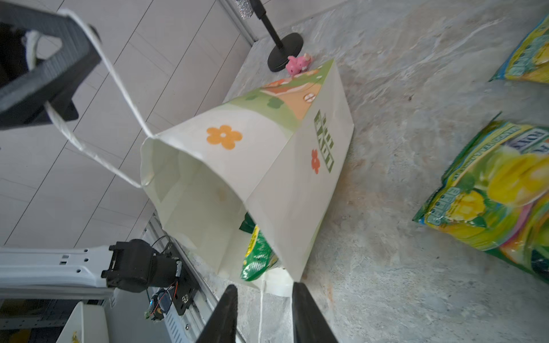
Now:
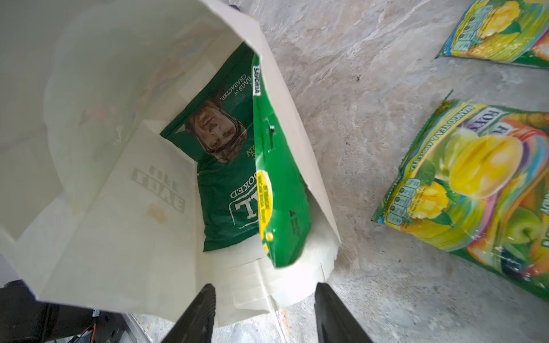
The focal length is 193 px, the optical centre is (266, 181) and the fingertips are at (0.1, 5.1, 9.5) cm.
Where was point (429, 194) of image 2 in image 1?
[467, 200]
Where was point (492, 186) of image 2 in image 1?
[528, 196]
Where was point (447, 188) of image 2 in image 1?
[485, 196]
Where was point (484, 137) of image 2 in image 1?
[526, 155]
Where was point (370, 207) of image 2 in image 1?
[413, 211]
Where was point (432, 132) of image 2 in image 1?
[477, 148]
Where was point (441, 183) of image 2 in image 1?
[479, 192]
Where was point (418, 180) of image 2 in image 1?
[458, 188]
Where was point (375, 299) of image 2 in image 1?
[412, 287]
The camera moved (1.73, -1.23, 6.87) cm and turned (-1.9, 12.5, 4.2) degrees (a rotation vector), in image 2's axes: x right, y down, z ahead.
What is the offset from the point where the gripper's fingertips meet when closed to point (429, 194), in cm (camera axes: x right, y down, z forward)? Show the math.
Same point in image 1: (467, 200)
Lens distortion: small
Without the rotation = (467, 200) rotated by (1.9, -12.5, -4.2) degrees = (395, 180)
Shift in x = 395 − 429 = -34 px
Pixels from centre = 395 − 266 = 129 px
Depth = (focal length × move right − pixels from centre × move ahead) ÷ shift = (193 × 1.73 − 129 × 6.87) ÷ (-34) = (333.89 − 886.23) ÷ (-34) = -552.34 ÷ (-34) = 16.2 cm
Right of the camera = (x − centre x) × depth ÷ focal length = (429 − 266) × 16.2 ÷ 193 = 13.7 cm
Down from the camera = (y − centre y) × depth ÷ focal length = (194 − 181) × 16.2 ÷ 193 = 1.1 cm
From the fingertips = (right, down, depth) − fingertips = (13.7, 1.1, 16.2) − (0.1, 5.1, 9.5) = (13.6, -4.0, 6.7) cm
Between the fingers? no
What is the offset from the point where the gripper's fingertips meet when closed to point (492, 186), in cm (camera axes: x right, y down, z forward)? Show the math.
Same point in image 1: (528, 196)
Lens distortion: small
Without the rotation = (528, 196) rotated by (1.9, -12.5, -4.2) degrees = (435, 173)
Shift in x = 435 − 492 = -57 px
Pixels from centre = 435 − 266 = 169 px
Depth = (focal length × move right − pixels from centre × move ahead) ÷ shift = (193 × 1.73 − 169 × 6.87) ÷ (-57) = (333.89 − 1161.03) ÷ (-57) = -827.14 ÷ (-57) = 14.5 cm
Right of the camera = (x − centre x) × depth ÷ focal length = (492 − 266) × 14.5 ÷ 193 = 17.0 cm
Down from the camera = (y − centre y) × depth ÷ focal length = (186 − 181) × 14.5 ÷ 193 = 0.4 cm
From the fingertips = (right, down, depth) − fingertips = (17.0, 0.4, 14.5) − (0.1, 5.1, 9.5) = (16.9, -4.7, 5.0) cm
Between the fingers? no
